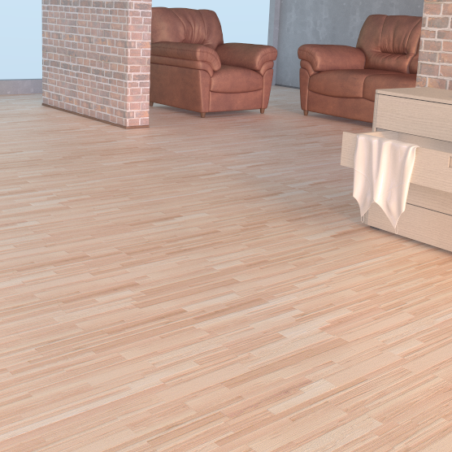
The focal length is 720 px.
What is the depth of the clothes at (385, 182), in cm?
282.8
